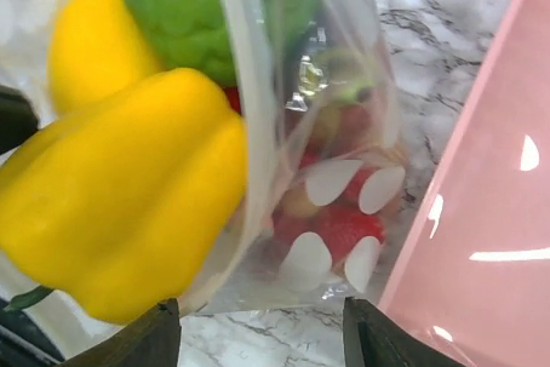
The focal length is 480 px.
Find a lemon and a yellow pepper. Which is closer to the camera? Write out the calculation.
Lemon: at (99, 56), depth: about 18.3 cm
Yellow pepper: at (110, 207), depth: about 13.4 cm
Compare the depths: 13.4 < 18.3
Closer: yellow pepper
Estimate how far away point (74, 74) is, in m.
0.18
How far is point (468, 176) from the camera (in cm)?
30.4
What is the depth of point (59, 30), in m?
0.19
